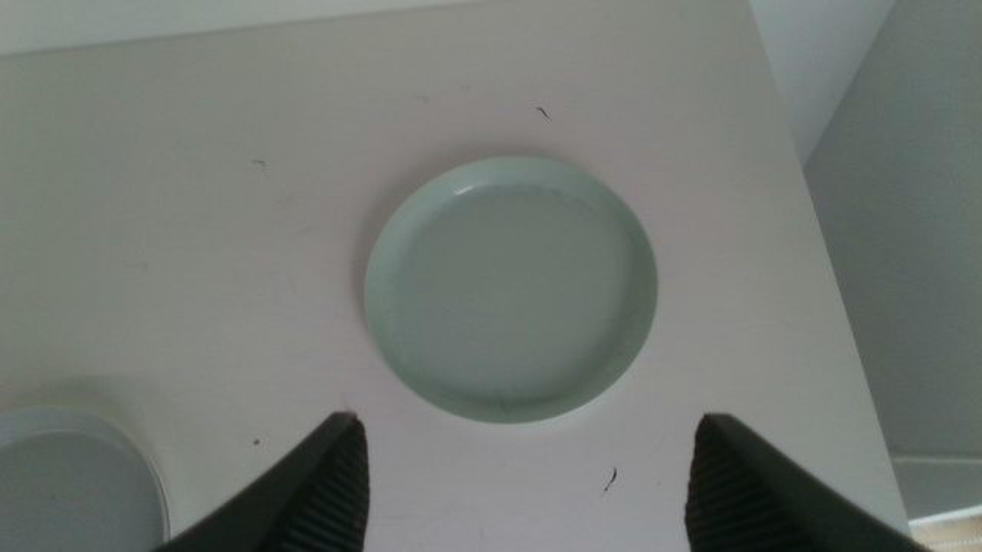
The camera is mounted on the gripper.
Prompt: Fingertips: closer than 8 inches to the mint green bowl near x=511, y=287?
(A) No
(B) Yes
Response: A

